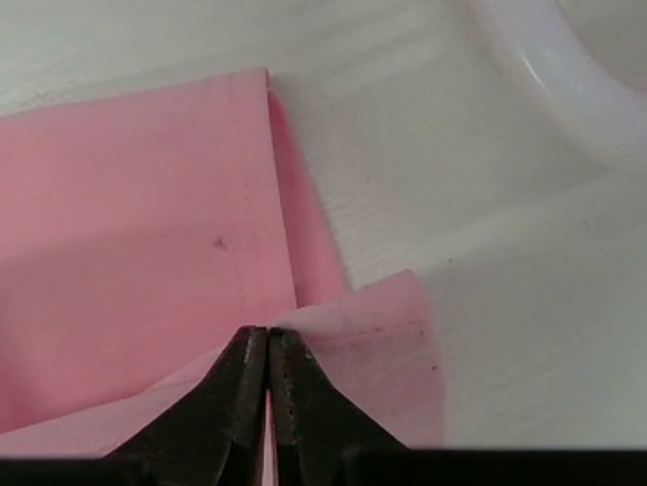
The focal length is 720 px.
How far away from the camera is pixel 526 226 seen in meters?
0.228

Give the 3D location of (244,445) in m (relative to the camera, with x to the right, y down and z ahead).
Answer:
(-0.010, 0.024, 0.085)

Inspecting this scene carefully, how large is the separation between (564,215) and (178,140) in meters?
0.122

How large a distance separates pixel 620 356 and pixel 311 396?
0.532 ft

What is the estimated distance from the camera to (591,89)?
0.119 metres

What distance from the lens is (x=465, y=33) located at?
0.735 feet

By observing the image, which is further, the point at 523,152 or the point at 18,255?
the point at 523,152

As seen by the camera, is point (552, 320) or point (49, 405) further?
point (552, 320)

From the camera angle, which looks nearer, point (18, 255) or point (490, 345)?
point (18, 255)

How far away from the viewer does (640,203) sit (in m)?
0.232

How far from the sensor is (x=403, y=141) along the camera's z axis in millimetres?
222

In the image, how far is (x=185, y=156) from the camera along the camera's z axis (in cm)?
21.3

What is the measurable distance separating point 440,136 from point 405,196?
2.1cm

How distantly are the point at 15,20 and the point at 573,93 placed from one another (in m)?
0.164

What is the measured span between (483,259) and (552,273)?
23mm

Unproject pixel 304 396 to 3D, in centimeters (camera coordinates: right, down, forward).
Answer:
(-0.3, 2.2, 10.2)

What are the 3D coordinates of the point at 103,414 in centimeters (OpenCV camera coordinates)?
(-6.5, 5.1, 20.7)

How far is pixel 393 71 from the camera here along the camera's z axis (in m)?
0.221

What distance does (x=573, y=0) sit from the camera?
0.737 feet

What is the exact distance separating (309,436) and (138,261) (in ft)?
0.451

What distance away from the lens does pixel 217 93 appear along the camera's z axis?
214 mm
